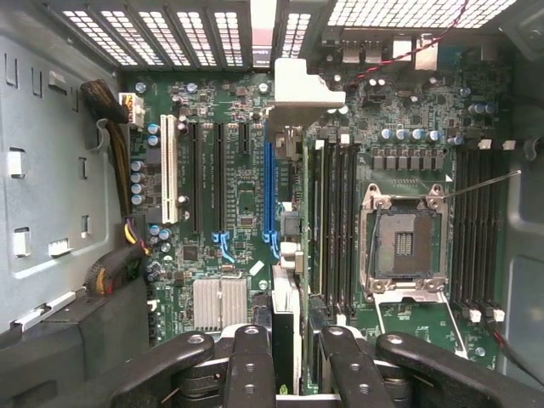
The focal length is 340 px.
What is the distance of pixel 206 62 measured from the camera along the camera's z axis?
0.25 m

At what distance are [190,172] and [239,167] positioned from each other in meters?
0.04

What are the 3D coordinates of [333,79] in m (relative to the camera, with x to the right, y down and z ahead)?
(0.052, -0.106, 0.274)

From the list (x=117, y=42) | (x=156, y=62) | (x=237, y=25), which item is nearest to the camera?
(x=237, y=25)

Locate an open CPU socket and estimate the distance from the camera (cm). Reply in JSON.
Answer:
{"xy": [404, 242], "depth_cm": 28.7}

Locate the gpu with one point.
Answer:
[286,297]

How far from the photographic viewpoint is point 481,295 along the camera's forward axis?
0.29 meters

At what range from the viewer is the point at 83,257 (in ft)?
0.71

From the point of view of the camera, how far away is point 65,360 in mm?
161

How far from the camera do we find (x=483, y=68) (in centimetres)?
28.0

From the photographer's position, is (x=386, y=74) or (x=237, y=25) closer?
(x=237, y=25)

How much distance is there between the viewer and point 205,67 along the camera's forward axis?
0.864 ft

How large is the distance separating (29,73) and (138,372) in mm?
161

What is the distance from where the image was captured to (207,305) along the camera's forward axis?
0.28 metres

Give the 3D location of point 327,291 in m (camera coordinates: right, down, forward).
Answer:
(0.048, 0.070, 0.283)

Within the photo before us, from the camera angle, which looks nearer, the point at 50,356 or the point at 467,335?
the point at 50,356

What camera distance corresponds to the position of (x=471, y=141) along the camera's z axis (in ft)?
0.90

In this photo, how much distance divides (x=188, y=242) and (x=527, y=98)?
0.990 ft

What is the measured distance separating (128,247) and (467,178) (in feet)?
0.91
